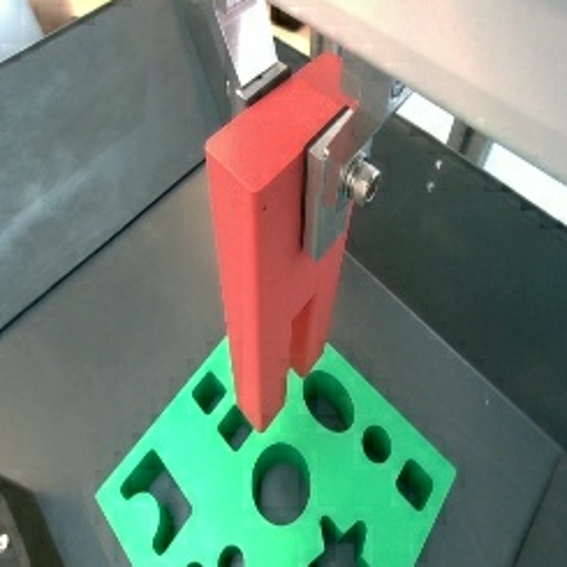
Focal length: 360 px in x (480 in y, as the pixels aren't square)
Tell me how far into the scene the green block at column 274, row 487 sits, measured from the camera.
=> 36.2 centimetres from the camera.
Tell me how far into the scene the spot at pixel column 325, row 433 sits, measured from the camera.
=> 33.8 centimetres from the camera.
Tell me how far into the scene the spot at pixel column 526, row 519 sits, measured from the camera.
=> 34.9 centimetres from the camera.
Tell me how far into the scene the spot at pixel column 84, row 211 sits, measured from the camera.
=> 48.7 centimetres from the camera.
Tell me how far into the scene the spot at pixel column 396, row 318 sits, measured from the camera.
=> 44.9 centimetres from the camera.
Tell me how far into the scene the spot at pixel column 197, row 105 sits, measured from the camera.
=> 56.7 centimetres from the camera.
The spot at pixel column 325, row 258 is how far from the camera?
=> It's 16.3 centimetres away.
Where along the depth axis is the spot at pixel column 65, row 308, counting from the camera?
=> Its depth is about 46.2 centimetres.
